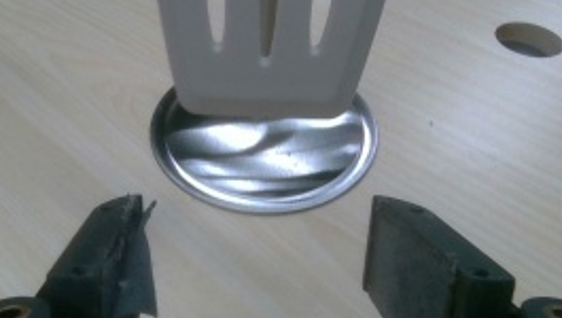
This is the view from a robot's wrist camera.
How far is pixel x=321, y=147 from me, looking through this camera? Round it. About 29 centimeters.
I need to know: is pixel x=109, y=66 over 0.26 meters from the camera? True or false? True.
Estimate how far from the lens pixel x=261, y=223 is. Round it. About 26 centimeters.
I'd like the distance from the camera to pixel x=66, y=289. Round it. About 6 centimeters.
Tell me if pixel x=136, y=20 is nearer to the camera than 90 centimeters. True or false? True.
